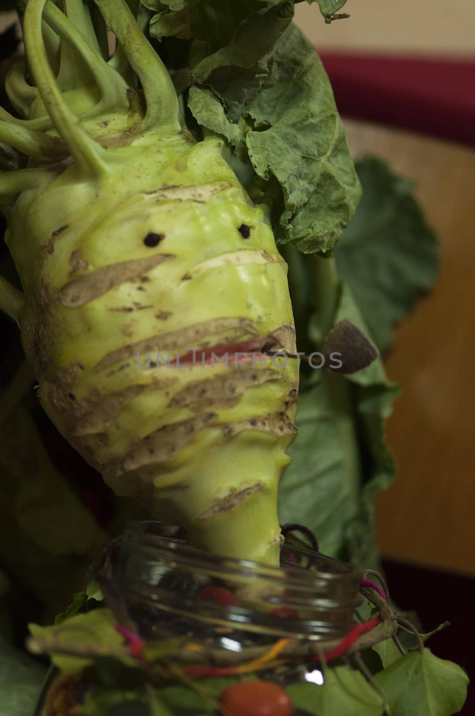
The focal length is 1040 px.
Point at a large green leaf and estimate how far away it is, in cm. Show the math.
Location: (341, 455)
Endpoints: (333, 554), (347, 288)
Size in pixels = √((347 - 333)² + (554 - 288)²) = 266 px
Real size ≈ 11.8 cm
Depth = focal length × real size / size in pixels = 1040 × 11.8 / 266 = 46.1 cm
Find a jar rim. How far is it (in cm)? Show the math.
Location: (233, 565)
Endpoints: (121, 537), (360, 580)
Size in pixels = √((360 - 121)² + (580 - 537)²) = 243 px
Real size ≈ 7.0 cm
Depth = focal length × real size / size in pixels = 1040 × 7.0 / 243 = 30.0 cm
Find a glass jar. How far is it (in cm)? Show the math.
Location: (246, 592)
Endpoints: (113, 575), (353, 611)
Size in pixels = √((353 - 113)² + (611 - 575)²) = 243 px
Real size ≈ 7.0 cm
Depth = focal length × real size / size in pixels = 1040 × 7.0 / 243 = 30.0 cm
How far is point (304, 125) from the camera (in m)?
0.359
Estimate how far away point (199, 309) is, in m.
0.314
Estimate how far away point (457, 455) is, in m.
0.553
